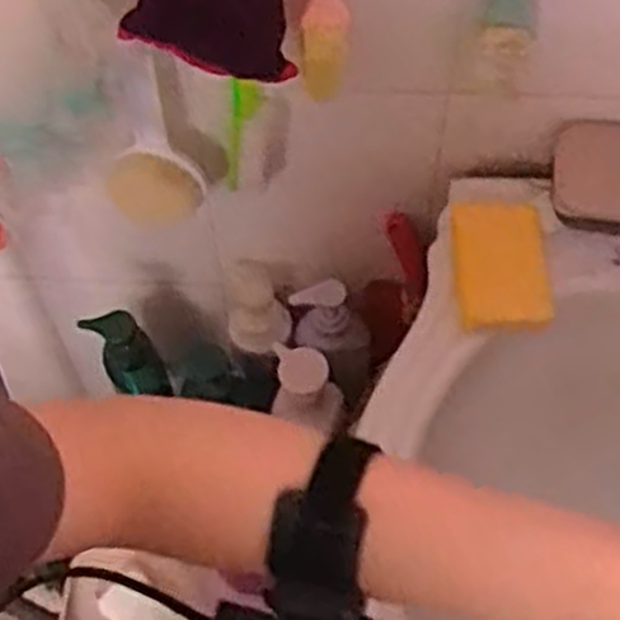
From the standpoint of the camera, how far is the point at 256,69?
622mm

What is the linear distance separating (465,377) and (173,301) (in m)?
0.36

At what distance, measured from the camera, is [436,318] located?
0.76 m

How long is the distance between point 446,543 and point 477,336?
374 millimetres

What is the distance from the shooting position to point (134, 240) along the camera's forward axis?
0.93 meters

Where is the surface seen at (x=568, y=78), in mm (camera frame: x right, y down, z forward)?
(191, -172, 722)

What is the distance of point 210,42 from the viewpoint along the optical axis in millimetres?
606

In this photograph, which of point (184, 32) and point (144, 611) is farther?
point (144, 611)

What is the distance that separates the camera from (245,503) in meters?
0.40

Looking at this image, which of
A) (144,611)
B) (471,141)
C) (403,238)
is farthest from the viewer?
(144,611)

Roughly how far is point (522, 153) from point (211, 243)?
1.005 ft

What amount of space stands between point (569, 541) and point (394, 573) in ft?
0.23

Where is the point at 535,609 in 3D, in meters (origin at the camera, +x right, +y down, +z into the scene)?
(0.083, 0.109, 0.380)

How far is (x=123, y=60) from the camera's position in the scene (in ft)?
2.10

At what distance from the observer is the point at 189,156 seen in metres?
0.82

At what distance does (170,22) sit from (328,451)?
30.9 cm

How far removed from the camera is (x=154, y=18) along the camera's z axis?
1.924 feet

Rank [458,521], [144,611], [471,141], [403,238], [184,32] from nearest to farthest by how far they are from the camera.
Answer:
[458,521] < [184,32] < [471,141] < [403,238] < [144,611]

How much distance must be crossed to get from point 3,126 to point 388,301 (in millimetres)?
447

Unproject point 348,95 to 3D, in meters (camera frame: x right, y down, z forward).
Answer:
(0.030, -0.166, 0.756)

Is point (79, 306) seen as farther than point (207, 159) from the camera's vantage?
Yes

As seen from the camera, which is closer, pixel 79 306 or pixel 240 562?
pixel 240 562

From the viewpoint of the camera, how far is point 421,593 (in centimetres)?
39.8
